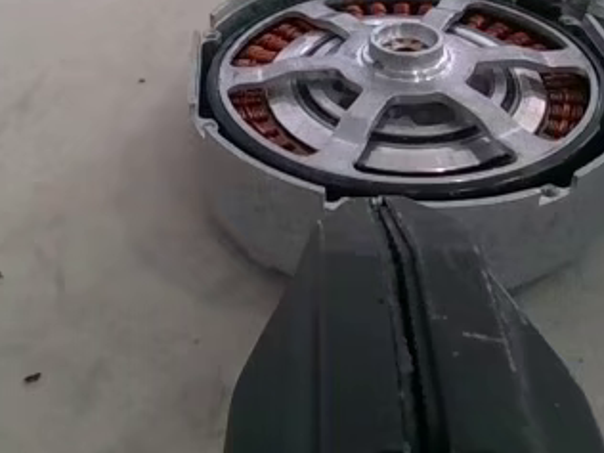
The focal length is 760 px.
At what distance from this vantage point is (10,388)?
13.5 cm

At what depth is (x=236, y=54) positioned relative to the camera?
159 mm

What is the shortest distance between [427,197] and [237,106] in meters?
0.04

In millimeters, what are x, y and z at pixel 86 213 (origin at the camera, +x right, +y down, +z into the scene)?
(-47, -3, 166)

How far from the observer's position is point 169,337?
143 millimetres

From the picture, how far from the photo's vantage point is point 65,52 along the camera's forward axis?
0.703 ft

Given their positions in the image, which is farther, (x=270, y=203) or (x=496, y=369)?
(x=270, y=203)

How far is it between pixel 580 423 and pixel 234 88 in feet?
0.35

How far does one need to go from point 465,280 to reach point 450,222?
1.2cm

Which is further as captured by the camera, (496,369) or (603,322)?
(603,322)

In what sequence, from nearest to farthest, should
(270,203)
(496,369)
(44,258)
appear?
1. (496,369)
2. (270,203)
3. (44,258)

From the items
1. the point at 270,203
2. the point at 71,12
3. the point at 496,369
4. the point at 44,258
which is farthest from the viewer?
the point at 71,12

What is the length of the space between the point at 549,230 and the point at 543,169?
0.01m

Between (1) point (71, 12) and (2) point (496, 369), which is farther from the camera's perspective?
(1) point (71, 12)

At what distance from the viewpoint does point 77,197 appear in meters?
0.17

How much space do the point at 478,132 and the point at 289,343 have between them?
82 millimetres

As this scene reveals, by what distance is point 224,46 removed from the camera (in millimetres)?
162

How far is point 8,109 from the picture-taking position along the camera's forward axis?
194mm

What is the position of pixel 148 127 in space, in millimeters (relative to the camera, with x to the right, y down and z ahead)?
(-39, -25, 188)

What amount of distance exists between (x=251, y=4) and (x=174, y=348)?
0.265ft

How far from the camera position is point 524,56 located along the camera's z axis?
158 mm

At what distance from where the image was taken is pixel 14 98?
0.20m

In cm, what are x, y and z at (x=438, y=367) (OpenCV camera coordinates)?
(1.1, 1.2, 6.4)
